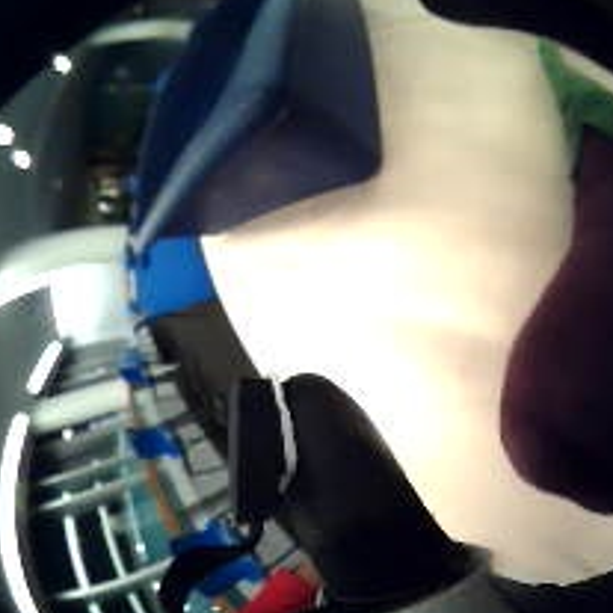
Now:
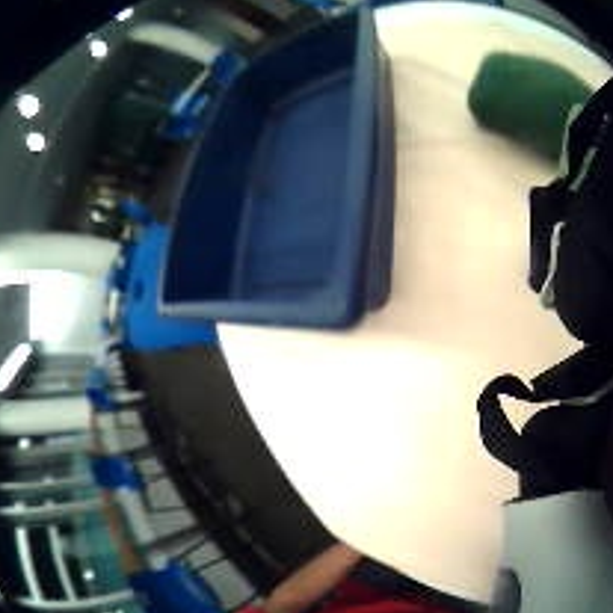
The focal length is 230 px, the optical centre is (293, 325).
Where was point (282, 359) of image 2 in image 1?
[269, 274]
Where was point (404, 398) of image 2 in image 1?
[420, 288]
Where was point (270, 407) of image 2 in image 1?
[265, 335]
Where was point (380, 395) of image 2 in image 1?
[387, 290]
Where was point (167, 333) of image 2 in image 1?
[175, 291]
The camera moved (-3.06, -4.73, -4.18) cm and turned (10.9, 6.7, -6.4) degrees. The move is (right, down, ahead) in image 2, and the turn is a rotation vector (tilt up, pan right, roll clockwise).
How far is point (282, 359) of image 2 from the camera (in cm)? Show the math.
In image 1: (269, 274)
Lens distortion: small
Corrected for the turn = (269, 274) rotated by (-10.9, -6.7, 6.4) degrees = (246, 314)
Shift in y = 314 - 359 = -45 px
Pixels from centre = 314 - 325 = -11 px
Depth = (focal length * move down - pixels from centre * move ahead) / shift = (230 * (-4.73) - (-11) * (-4.18)) / (-45) = (-1087.9 - 45.98) / (-45) = -1133.88 / (-45) = 25.2 cm
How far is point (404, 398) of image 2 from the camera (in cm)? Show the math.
In image 1: (420, 288)
Lens distortion: too large to triangulate
Estimated depth ~ 16.4 cm
